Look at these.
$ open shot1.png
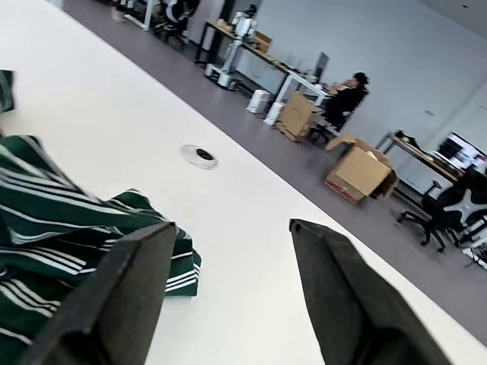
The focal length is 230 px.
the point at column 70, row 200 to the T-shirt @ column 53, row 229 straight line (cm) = 2
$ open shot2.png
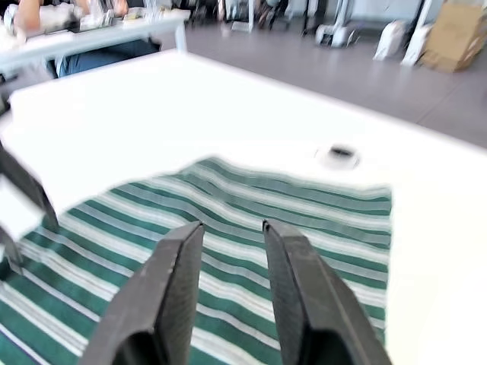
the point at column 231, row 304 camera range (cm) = 17
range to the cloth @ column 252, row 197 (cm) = 26
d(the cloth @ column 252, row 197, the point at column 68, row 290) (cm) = 18
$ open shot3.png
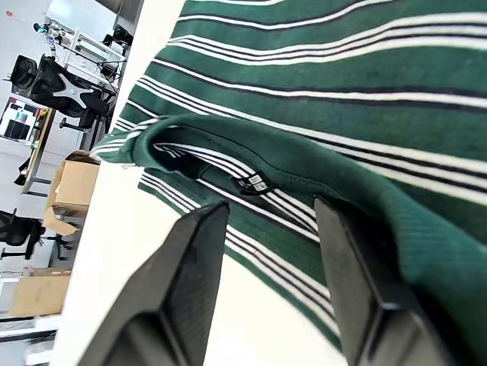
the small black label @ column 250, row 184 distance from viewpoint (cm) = 13
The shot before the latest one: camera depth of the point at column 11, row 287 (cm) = 19
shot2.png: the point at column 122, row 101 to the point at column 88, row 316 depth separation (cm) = 29
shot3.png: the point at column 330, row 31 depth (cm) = 13
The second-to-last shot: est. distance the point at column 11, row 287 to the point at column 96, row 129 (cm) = 28
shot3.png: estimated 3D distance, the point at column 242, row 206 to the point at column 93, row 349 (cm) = 10
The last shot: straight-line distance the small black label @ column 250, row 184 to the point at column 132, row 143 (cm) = 10
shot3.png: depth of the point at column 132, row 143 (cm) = 17
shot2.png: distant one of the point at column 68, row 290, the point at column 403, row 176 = point at column 403, row 176
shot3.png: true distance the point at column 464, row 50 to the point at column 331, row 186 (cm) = 8
